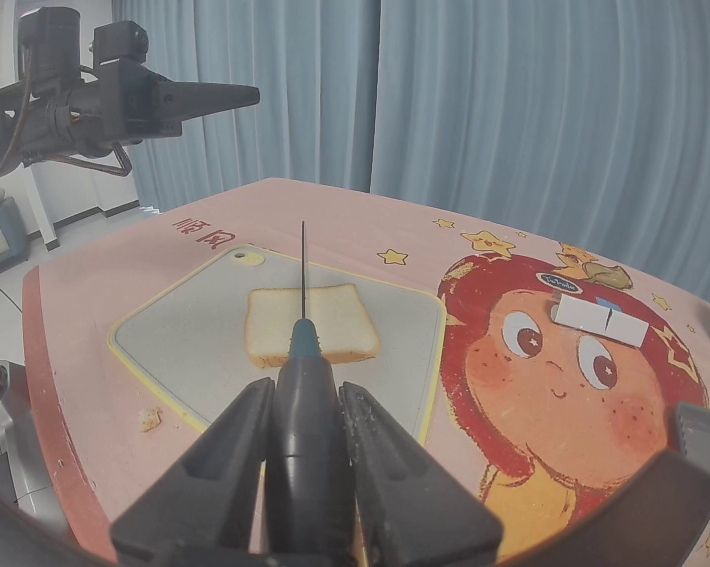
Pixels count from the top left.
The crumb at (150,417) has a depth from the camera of 13cm.
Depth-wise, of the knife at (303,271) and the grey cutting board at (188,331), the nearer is the grey cutting board.
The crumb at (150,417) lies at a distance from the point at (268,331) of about 10cm.
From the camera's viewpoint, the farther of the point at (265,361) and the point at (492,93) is the point at (492,93).
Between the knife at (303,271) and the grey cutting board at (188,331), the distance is 13cm.
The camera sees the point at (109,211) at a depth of 217cm.
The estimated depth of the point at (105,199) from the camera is 208cm.
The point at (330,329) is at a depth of 19cm.
